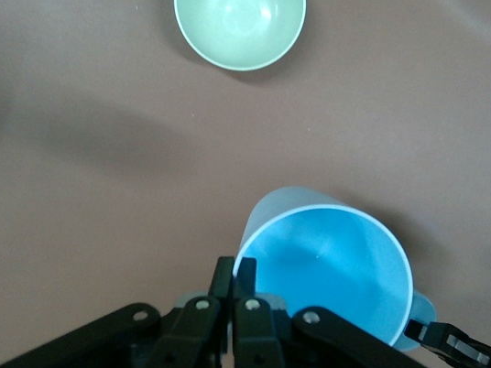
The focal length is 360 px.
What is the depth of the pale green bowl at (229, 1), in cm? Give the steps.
Real size: about 13.5 cm
Endpoints: (174, 1), (305, 1)
Apparent size = 305 - 174 = 131 px
Depth = focal length * real size / apparent size = 360 * 13.5 / 131 = 37.1 cm
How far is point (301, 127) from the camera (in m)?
0.444
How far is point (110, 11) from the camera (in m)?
0.399
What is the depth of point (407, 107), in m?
0.454
